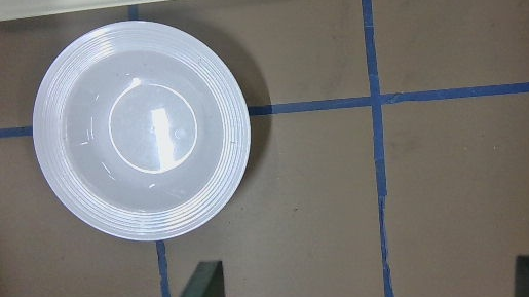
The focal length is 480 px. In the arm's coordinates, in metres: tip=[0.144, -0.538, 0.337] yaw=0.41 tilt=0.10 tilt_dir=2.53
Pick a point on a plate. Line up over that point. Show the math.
Plate: pixel (142, 133)
Spot straight below the gripper: (360, 142)
Error right in the image ≈ -0.231 m
Error up in the image ≈ 0.014 m
Image right, in the arm's axes = (cos(yaw), sin(yaw)) = (cos(0.41), sin(0.41)) = (0.917, 0.399)
Image up, in the arm's axes = (-sin(yaw), cos(yaw)) = (-0.399, 0.917)
Move = error right × image right + error up × image up = -0.231 × (0.917, 0.399) + 0.014 × (-0.399, 0.917) = (-0.217, -0.079) m
Goal = tip + move = (0.144, -0.538) + (-0.217, -0.079) = (-0.073, -0.617) m
Length of the move = √((-0.217)² + (-0.079)²) = 0.231 m
Lined up to begin with (within 0.02 m)? 0.231 ≥ 0.02, so no
